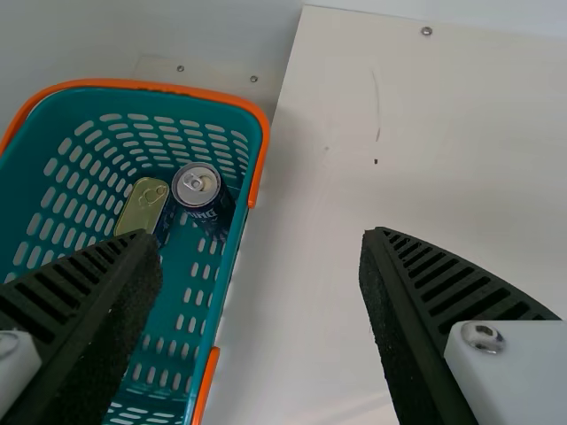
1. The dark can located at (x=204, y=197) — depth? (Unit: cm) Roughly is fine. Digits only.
37
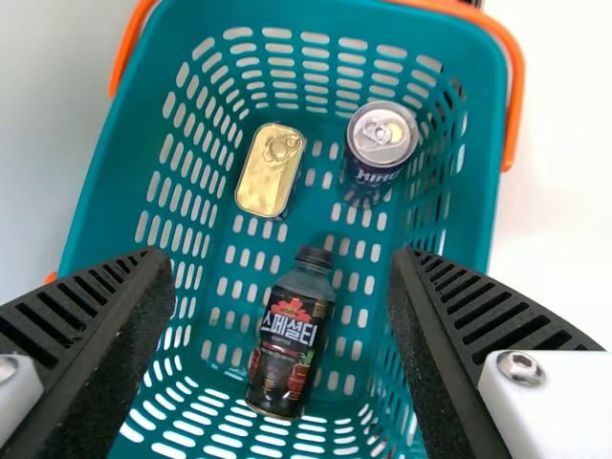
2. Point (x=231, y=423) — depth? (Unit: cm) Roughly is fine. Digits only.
34
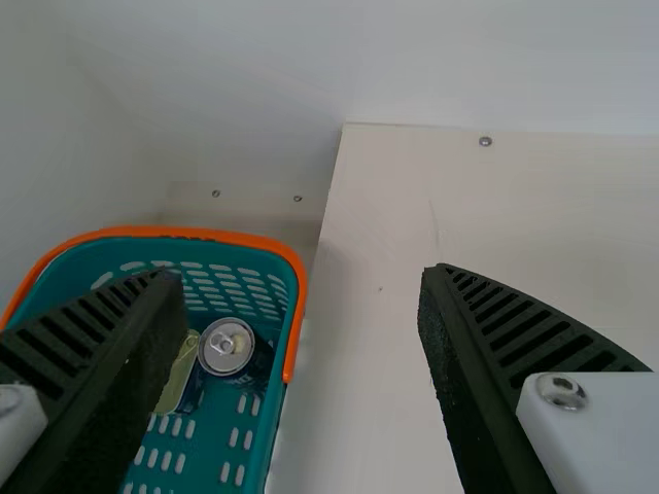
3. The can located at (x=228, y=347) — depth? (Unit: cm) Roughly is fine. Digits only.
37
